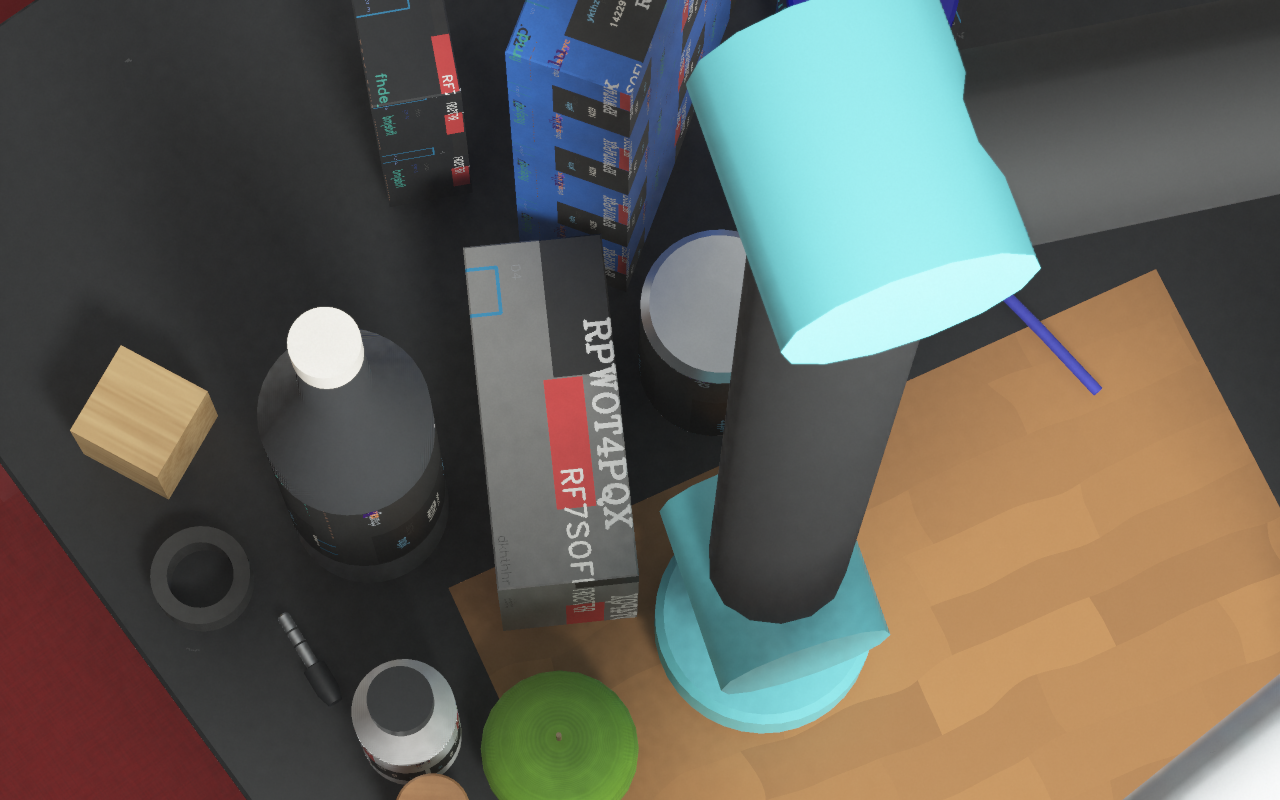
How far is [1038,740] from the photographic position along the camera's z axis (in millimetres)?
1721

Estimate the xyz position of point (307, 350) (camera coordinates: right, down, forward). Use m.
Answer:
(-0.134, -0.020, 1.454)

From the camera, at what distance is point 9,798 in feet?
8.251

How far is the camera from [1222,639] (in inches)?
68.26

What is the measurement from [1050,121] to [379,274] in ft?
2.565

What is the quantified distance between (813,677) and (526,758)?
0.144 m

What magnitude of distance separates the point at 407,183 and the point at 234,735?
28.0 cm

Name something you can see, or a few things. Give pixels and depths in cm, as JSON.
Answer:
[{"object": "plug", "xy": [314, 668], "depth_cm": 171.4}]

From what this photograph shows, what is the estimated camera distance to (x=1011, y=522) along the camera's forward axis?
1.747 m

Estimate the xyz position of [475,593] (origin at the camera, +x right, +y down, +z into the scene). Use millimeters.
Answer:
(-79, 93, 1736)

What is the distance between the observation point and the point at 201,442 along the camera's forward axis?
175.1 cm

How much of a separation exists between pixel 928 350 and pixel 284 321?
31.7 cm

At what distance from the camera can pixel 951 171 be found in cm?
101.3

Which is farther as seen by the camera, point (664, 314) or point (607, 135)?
point (664, 314)

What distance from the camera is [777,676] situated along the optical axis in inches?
63.26

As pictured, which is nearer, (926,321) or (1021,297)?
(926,321)

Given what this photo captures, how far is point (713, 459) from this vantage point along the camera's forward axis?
175.4 centimetres

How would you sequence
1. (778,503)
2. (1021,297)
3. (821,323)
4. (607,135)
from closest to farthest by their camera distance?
(821,323), (778,503), (607,135), (1021,297)
